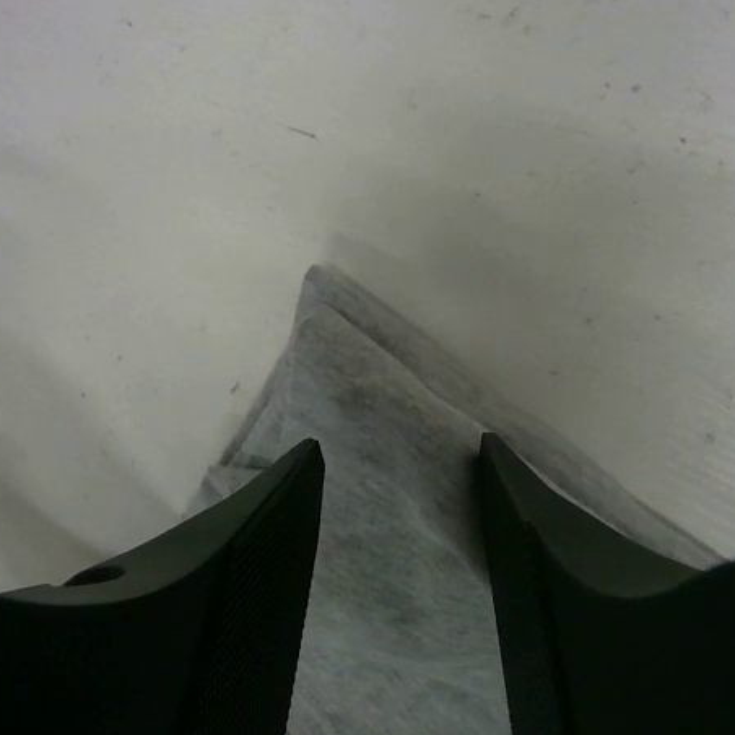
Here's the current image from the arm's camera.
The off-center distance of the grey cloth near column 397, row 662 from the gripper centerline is 2 mm left.
